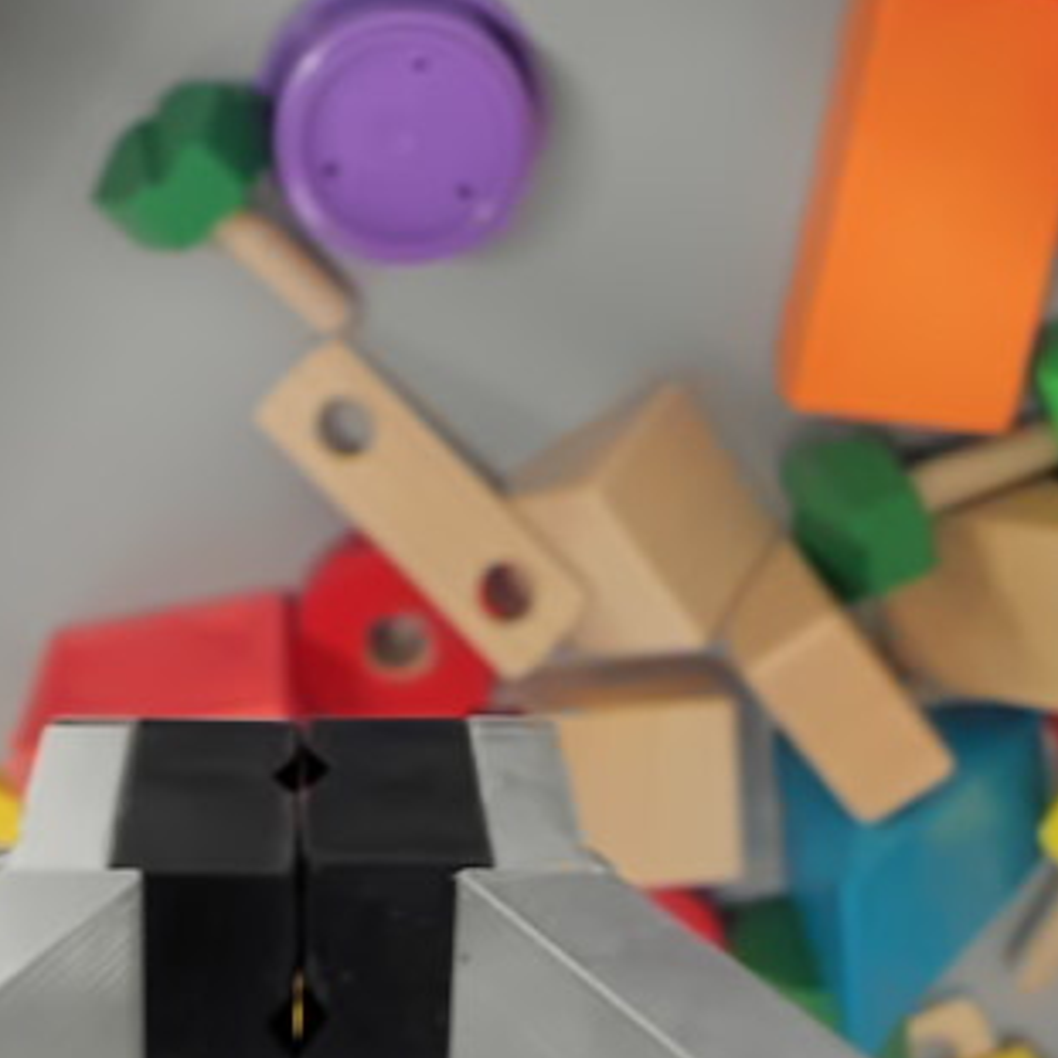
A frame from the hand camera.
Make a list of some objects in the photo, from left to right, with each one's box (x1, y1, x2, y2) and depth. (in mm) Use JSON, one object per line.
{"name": "red block", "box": [10, 592, 299, 782], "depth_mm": 362}
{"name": "natural wooden block", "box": [259, 344, 585, 677], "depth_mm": 376}
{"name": "red block", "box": [296, 538, 497, 718], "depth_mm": 383}
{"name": "natural wooden block", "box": [510, 384, 776, 657], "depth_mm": 364}
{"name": "natural wooden block", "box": [555, 670, 745, 888], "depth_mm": 381}
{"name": "natural wooden block", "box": [725, 541, 953, 823], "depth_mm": 350}
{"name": "blue block", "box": [776, 708, 1048, 1055], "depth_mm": 354}

